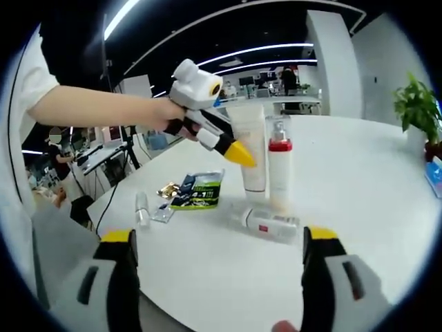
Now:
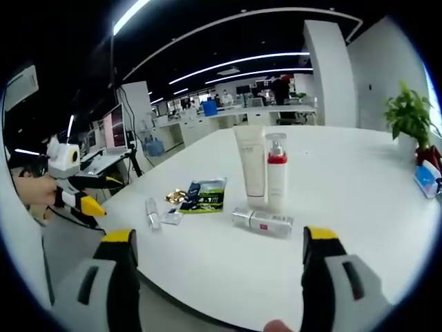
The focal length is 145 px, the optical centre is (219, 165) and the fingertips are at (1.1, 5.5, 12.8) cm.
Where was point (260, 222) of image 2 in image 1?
[259, 223]
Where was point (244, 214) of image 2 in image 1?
[241, 211]
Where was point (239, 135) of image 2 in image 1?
[236, 116]
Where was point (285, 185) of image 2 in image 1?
[289, 178]
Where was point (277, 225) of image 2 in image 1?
[279, 228]
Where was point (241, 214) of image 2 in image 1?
[237, 211]
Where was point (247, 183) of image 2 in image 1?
[245, 175]
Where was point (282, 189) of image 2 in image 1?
[286, 182]
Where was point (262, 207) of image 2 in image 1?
[263, 205]
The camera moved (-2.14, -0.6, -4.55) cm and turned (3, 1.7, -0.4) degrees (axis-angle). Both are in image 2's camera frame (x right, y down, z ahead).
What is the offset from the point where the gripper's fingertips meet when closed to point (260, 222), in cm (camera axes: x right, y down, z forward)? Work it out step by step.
Same point in image 1: (259, 223)
Lens distortion: too large to triangulate
Depth by eye ≈ 24.8 cm
Right of the camera ≈ 7.5 cm
Down from the camera ≈ 10.7 cm
Offset = (right, down, depth) - fingertips = (7.5, 10.7, 24.8) - (1.1, 5.5, 12.8) = (6.4, 5.2, 12.0) cm
Between the fingers? no
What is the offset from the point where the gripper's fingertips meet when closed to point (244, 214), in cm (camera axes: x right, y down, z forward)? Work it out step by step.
Same point in image 1: (241, 211)
Lens distortion: small
Without the rotation = (241, 211) rotated by (-3, -1.7, 0.4) degrees = (237, 219)
Parallax in x = 237 - 244 = -7 px, too small to triangulate
Depth by eye ≈ 27.4 cm
Right of the camera ≈ 5.0 cm
Down from the camera ≈ 9.7 cm
Offset = (right, down, depth) - fingertips = (5.0, 9.7, 27.4) - (1.1, 5.5, 12.8) = (3.9, 4.2, 14.6) cm
Between the fingers? no
